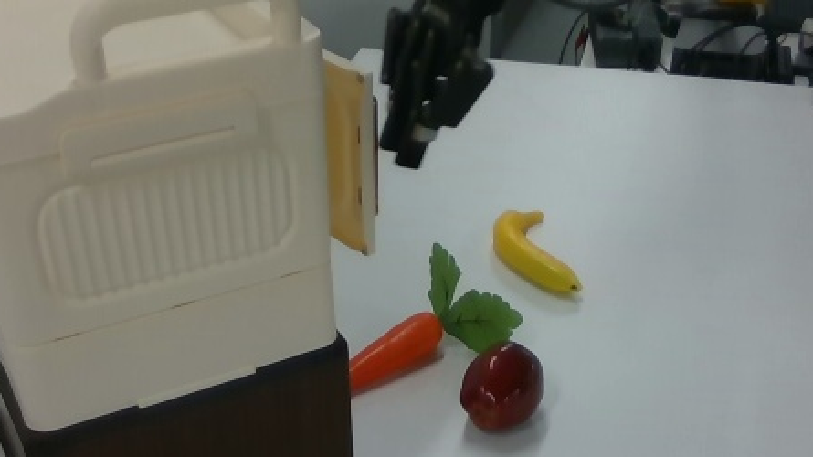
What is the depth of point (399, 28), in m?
0.87
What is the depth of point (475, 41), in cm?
80.5
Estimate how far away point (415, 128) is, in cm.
84.5
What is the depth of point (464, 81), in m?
0.79
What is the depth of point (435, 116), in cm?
81.7
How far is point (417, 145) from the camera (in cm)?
84.7
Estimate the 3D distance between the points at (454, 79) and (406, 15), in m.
0.11
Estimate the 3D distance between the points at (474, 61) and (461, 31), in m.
0.03
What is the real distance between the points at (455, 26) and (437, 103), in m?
0.06
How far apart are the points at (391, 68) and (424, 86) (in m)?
0.06
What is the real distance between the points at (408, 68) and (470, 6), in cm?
8.1
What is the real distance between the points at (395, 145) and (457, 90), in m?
0.10
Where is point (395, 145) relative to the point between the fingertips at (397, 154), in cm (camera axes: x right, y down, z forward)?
-0.1, -0.9, 1.2
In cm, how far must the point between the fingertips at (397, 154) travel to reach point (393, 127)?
2.2
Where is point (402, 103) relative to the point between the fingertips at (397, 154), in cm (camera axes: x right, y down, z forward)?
0.4, -3.9, -0.5
